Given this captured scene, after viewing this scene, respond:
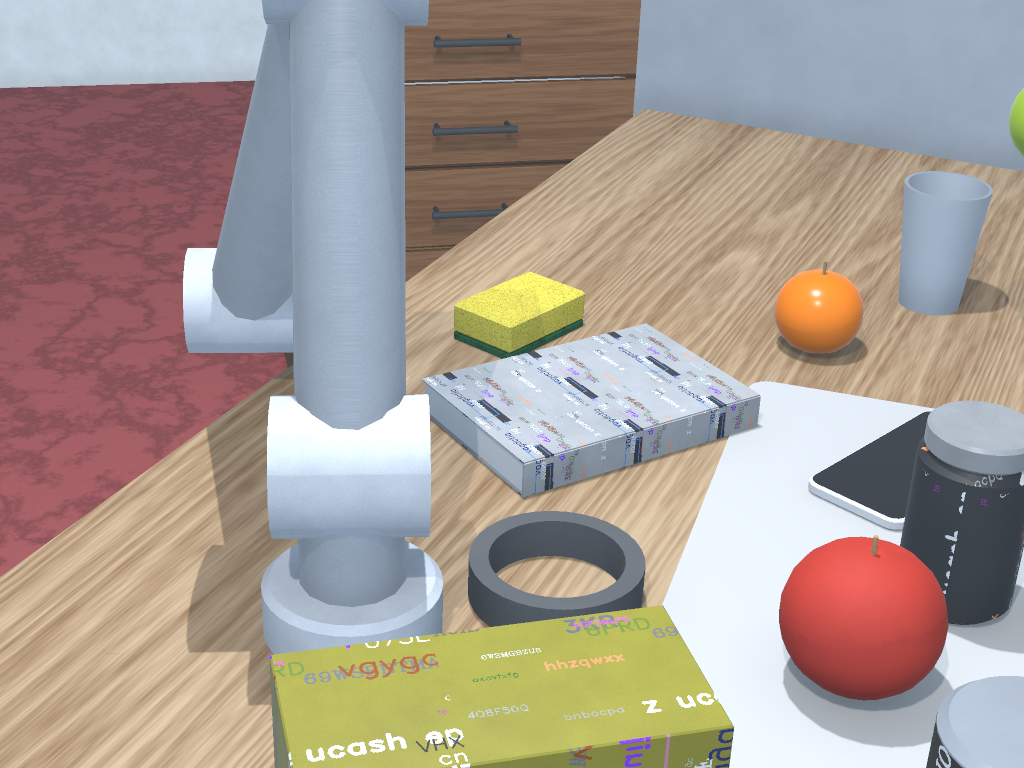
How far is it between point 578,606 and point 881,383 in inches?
15.57

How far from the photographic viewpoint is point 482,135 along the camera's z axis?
7.591 ft

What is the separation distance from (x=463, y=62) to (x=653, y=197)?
89.7 cm

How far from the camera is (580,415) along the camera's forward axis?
0.993m

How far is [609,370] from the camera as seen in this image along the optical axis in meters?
1.053

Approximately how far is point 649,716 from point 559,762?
0.043 m

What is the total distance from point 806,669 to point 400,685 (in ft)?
0.781

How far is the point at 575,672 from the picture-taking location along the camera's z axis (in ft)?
2.095

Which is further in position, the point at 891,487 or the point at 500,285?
the point at 500,285

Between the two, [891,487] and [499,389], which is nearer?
[891,487]

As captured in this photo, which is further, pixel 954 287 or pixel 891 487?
pixel 954 287

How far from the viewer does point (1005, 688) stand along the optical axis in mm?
618

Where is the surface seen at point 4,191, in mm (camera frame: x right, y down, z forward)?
(-1087, -412, 3285)

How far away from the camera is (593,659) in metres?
0.647

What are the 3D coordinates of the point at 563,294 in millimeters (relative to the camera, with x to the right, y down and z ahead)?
(39, -67, 1155)

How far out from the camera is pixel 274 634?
0.788m

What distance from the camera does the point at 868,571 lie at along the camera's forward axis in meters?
0.751
